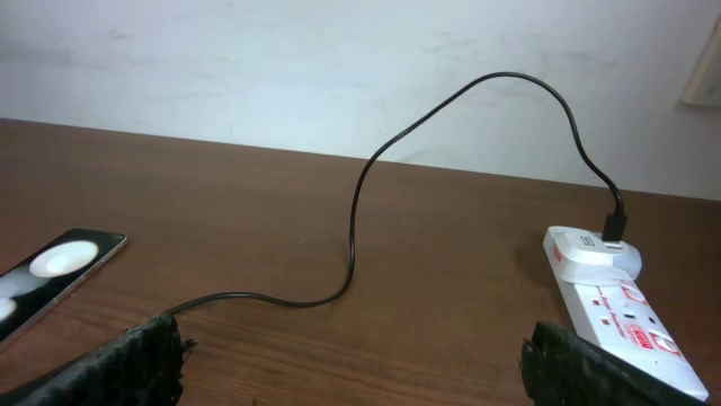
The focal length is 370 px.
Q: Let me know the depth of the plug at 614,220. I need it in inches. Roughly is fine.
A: 13 in.
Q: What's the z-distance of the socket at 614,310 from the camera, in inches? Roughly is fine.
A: 12 in.
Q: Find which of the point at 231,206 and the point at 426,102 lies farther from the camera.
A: The point at 426,102.
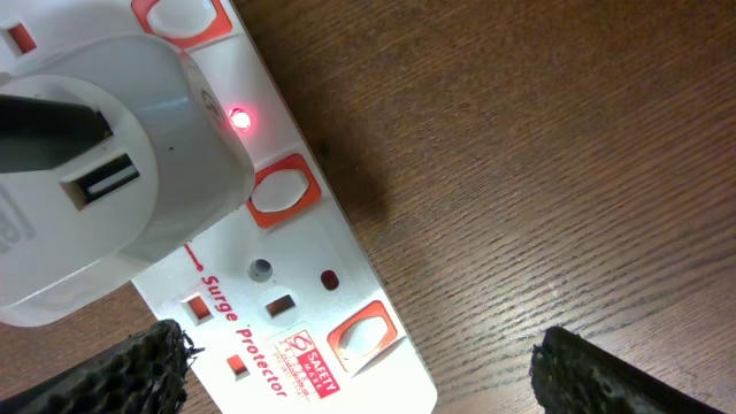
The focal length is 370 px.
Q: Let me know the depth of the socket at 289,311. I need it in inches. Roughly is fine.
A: 5 in.
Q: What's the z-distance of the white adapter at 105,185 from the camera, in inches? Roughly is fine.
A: 3 in.
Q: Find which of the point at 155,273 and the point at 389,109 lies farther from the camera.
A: The point at 389,109.
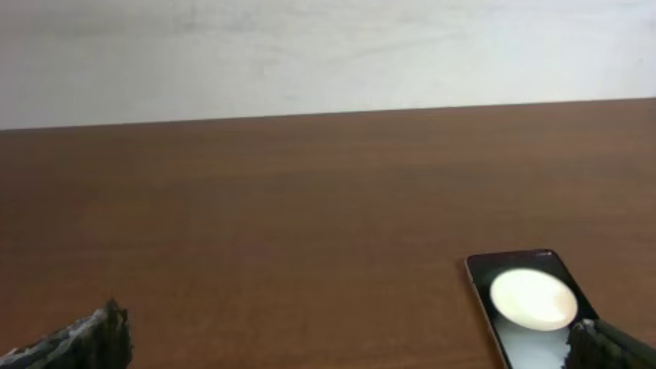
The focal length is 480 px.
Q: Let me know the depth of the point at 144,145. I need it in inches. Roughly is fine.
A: 23 in.
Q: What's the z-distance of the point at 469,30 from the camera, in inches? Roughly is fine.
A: 22 in.
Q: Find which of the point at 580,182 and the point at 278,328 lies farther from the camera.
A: The point at 580,182.
